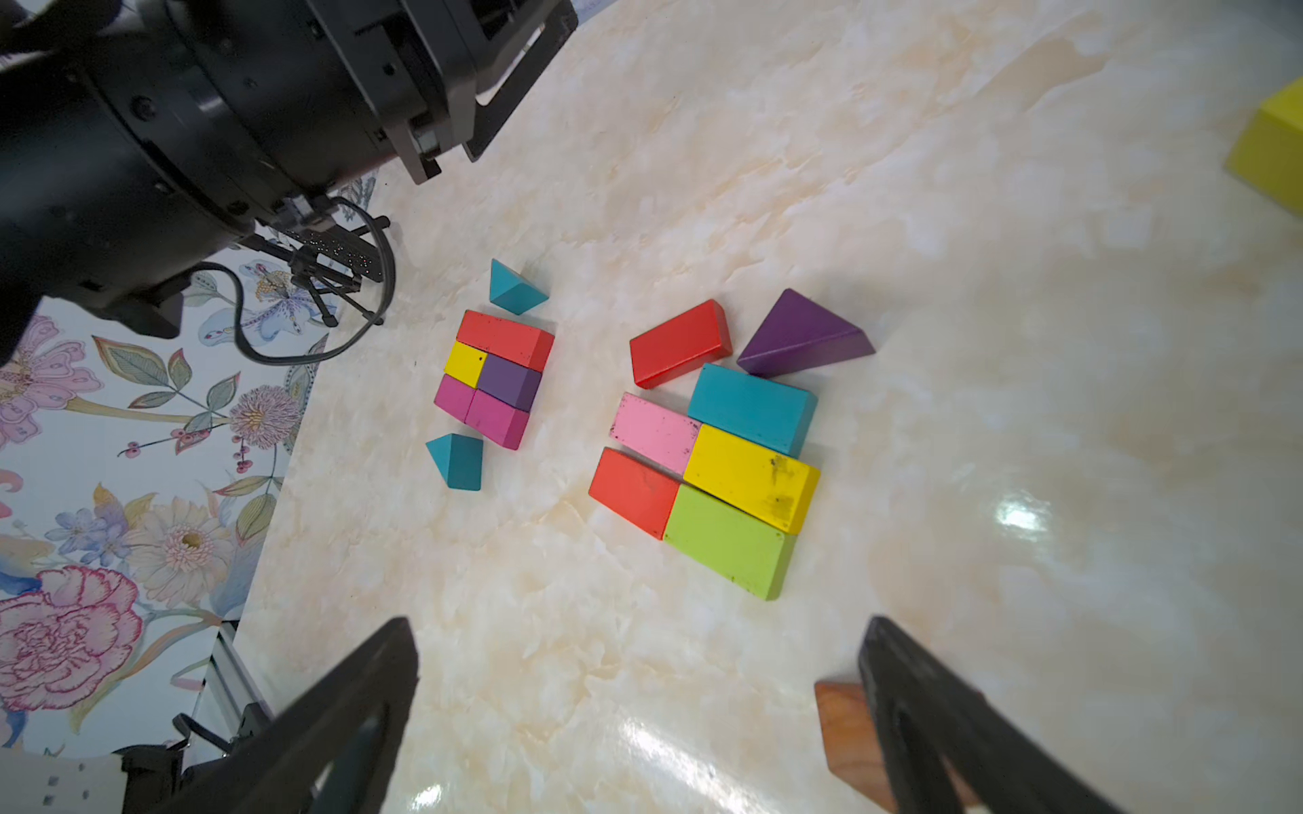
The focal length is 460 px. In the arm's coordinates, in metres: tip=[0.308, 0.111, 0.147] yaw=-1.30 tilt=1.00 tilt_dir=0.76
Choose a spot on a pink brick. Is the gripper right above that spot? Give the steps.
Pink brick: at (649, 428)
Going straight down, the gripper lands at: (826, 615)
Error right in the picture: about -0.082 m
Error up in the picture: about 0.090 m
Picture right, in the arm's axes = (cos(yaw), sin(yaw)) = (cos(-1.30), sin(-1.30)) = (0.267, -0.964)
Picture up, in the arm's axes = (-sin(yaw), cos(yaw)) = (0.964, 0.267)
Move = error right * picture right + error up * picture up = -0.082 * (0.267, -0.964) + 0.090 * (0.964, 0.267) = (0.065, 0.103) m
New position = tip + move = (0.308, 0.111) + (0.065, 0.103) = (0.373, 0.214) m
Length of the move = sqrt(0.065^2 + 0.103^2) = 0.122 m
Lined up (within 0.02 m)? 0.122 >= 0.02, so no
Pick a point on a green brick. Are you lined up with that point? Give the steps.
Green brick: at (735, 544)
Going straight down, the gripper lands at: (826, 615)
Error right in the picture: about -0.034 m
Error up in the picture: about 0.028 m
Picture right, in the arm's axes = (cos(yaw), sin(yaw)) = (cos(-1.30), sin(-1.30)) = (0.267, -0.964)
Picture up, in the arm's axes = (-sin(yaw), cos(yaw)) = (0.964, 0.267)
Move = error right * picture right + error up * picture up = -0.034 * (0.267, -0.964) + 0.028 * (0.964, 0.267) = (0.018, 0.040) m
New position = tip + move = (0.308, 0.111) + (0.018, 0.040) = (0.326, 0.151) m
Length of the move = sqrt(0.018^2 + 0.040^2) = 0.044 m
Lined up (within 0.02 m)? 0.044 >= 0.02, so no
